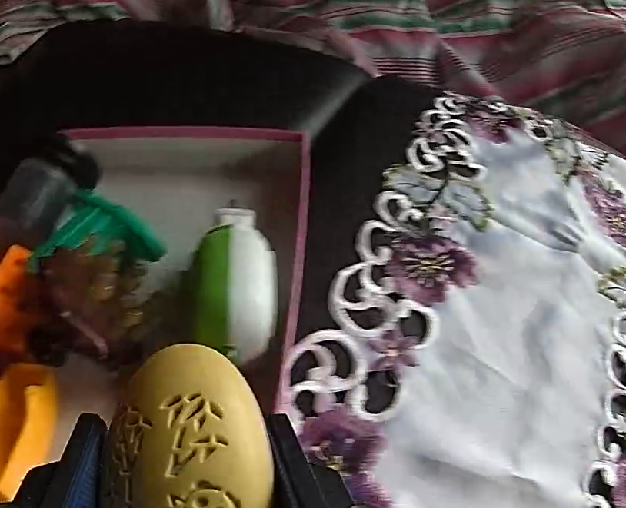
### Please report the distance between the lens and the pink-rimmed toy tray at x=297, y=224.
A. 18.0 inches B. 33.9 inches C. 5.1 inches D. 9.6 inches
D

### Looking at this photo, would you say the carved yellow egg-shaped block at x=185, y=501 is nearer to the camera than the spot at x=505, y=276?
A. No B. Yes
B

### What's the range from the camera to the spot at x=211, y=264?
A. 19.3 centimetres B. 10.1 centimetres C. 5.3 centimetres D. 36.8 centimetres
A

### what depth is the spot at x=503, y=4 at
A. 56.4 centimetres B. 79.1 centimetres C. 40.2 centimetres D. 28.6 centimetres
A

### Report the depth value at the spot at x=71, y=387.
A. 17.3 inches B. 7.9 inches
B

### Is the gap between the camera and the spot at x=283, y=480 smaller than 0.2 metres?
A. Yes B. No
A

